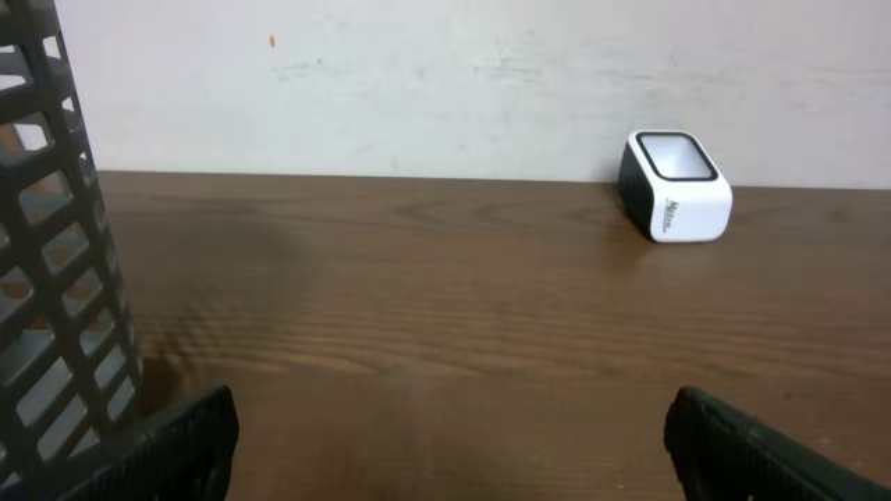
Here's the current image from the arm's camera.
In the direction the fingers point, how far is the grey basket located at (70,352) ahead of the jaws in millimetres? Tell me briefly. Around 78mm forward.
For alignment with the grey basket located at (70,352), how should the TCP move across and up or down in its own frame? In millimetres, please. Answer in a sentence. Aligning the claw with the grey basket located at (70,352) in the tool frame takes 157mm left and 48mm down.
